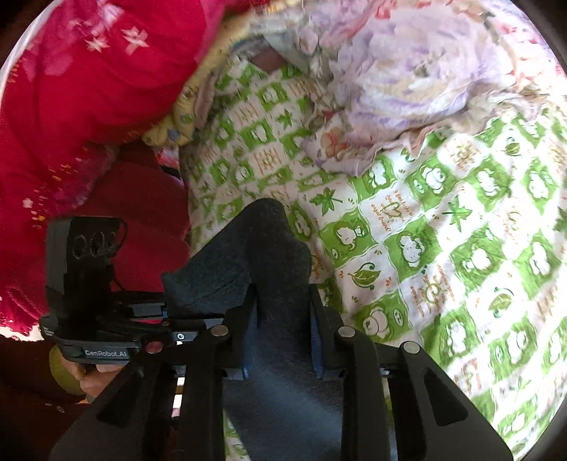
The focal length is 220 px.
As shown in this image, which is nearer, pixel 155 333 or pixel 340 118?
pixel 155 333

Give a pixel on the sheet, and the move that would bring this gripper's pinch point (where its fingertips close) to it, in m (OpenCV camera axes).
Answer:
[460,248], offset (0.138, -0.025, -0.003)

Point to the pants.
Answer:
[269, 248]

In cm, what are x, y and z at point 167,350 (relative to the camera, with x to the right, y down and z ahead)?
(-4.3, 4.4, 6.5)

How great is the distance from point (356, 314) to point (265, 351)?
87 mm

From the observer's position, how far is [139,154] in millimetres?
353

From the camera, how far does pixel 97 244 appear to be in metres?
0.140

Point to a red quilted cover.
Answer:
(89,88)

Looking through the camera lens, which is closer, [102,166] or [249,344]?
[249,344]

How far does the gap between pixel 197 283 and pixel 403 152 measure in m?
0.206

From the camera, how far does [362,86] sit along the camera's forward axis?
0.163 metres

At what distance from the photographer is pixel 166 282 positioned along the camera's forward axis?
15.1 cm

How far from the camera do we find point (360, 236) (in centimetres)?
18.3

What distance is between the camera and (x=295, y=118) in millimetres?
263

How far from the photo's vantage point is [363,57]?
0.493 feet

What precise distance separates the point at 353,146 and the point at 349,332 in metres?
0.187

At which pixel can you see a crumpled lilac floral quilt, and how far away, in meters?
[407,71], 0.130 meters

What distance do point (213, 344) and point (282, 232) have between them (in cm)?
7.7

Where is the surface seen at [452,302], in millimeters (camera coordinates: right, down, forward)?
(127, 51, 119)

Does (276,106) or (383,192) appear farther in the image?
(276,106)

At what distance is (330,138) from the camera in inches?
8.61
